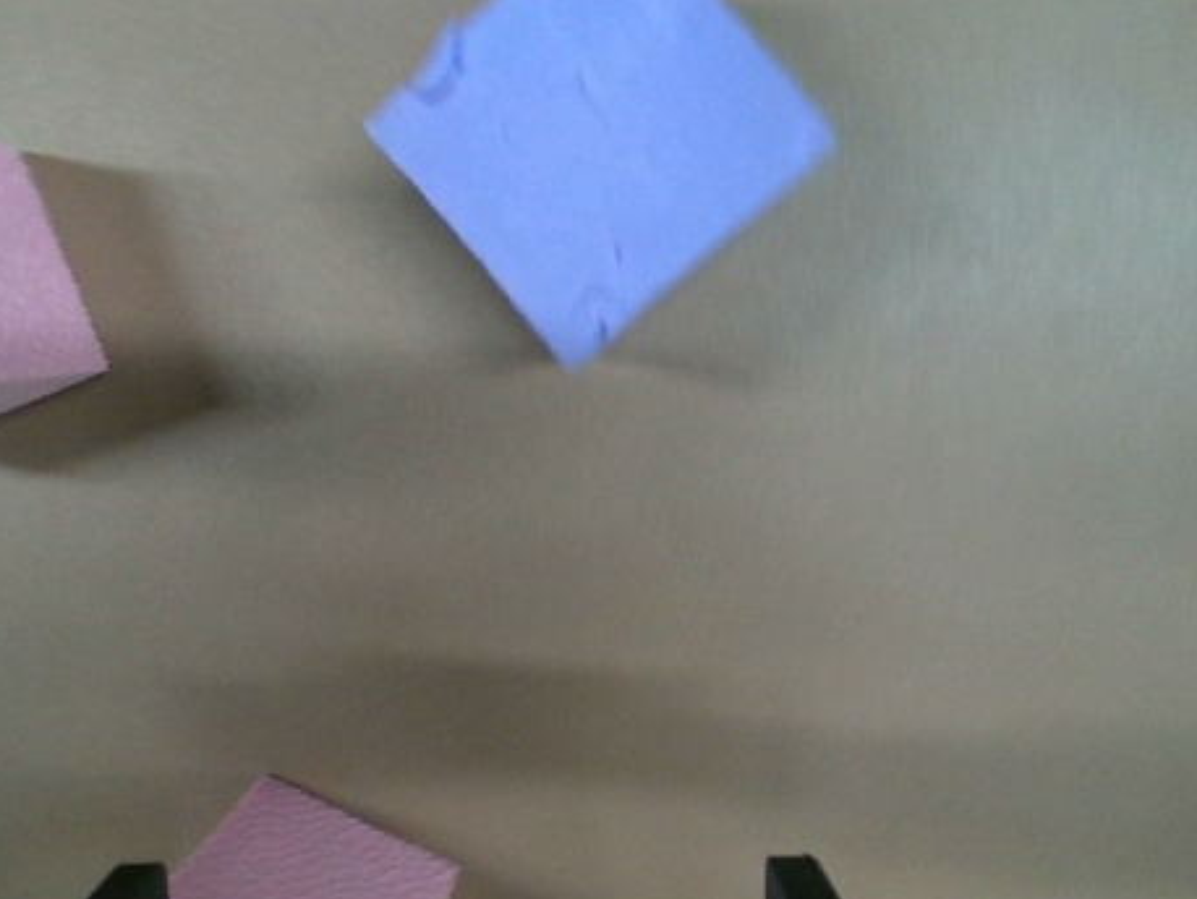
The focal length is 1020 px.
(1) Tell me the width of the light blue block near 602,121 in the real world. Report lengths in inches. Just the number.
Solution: 2.4
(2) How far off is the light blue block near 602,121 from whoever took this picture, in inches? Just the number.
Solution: 7.0
